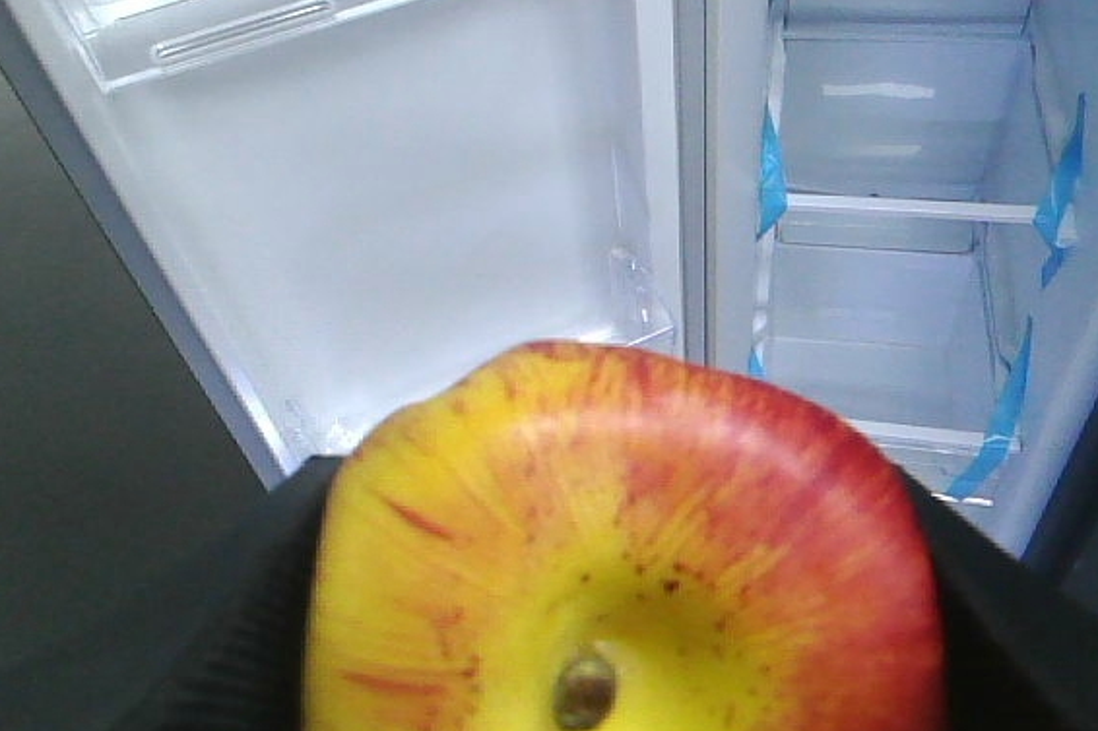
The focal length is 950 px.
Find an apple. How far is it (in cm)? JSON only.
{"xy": [613, 563], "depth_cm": 8.8}
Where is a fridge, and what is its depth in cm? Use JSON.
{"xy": [850, 130], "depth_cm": 128.9}
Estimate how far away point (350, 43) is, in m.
0.52
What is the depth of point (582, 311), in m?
0.75
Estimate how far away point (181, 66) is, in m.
0.41
